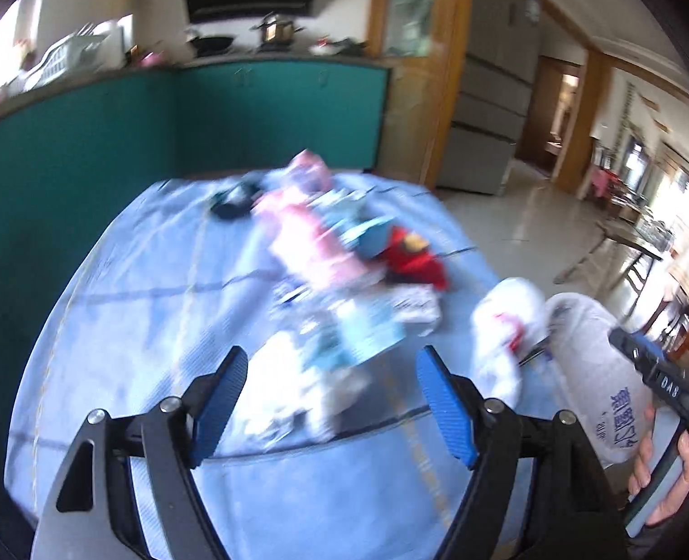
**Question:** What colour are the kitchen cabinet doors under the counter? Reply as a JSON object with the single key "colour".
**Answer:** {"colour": "green"}

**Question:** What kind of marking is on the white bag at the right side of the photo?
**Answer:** The white bag has dark printed characters on it.

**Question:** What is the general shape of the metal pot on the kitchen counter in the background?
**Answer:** The pot is rounded, with a lid on top.

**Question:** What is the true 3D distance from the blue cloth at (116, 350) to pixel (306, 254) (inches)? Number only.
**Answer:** 7.4

